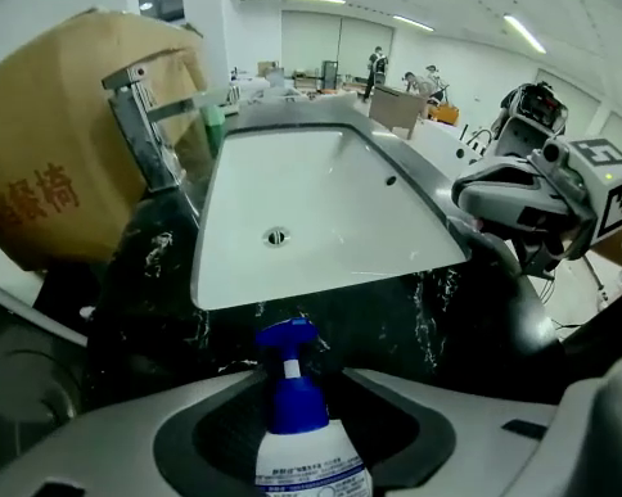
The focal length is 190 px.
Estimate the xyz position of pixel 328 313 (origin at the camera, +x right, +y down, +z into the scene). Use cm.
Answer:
(1.4, 5.0, 14.2)

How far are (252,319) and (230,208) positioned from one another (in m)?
0.180

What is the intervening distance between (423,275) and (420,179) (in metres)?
0.197

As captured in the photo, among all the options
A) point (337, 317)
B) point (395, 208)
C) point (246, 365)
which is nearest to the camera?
point (246, 365)

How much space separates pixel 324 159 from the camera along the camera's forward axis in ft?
1.319

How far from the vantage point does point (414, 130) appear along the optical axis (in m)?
2.627

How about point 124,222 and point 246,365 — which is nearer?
point 246,365

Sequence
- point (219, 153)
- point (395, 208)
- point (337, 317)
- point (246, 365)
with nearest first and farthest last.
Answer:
point (246, 365) → point (337, 317) → point (395, 208) → point (219, 153)

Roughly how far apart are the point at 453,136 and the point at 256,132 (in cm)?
275.9

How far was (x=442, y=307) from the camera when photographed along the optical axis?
0.492 feet

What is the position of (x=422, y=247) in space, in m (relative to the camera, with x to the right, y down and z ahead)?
(0.150, -0.004, 0.245)

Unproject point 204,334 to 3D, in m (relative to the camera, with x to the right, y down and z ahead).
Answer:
(-0.079, 0.063, 0.123)

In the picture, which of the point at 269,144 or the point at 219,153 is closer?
the point at 219,153

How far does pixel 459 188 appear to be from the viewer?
0.145 metres

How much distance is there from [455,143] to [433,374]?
9.466 feet

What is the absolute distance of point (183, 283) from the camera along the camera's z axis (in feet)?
0.490

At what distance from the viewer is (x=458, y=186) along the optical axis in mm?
146

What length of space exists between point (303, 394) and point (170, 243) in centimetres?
19.2

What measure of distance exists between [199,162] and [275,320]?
0.322m

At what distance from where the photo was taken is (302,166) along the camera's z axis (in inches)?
14.92

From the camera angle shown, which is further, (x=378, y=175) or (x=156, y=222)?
(x=378, y=175)

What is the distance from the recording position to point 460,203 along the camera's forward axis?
148mm

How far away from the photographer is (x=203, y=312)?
0.440ft
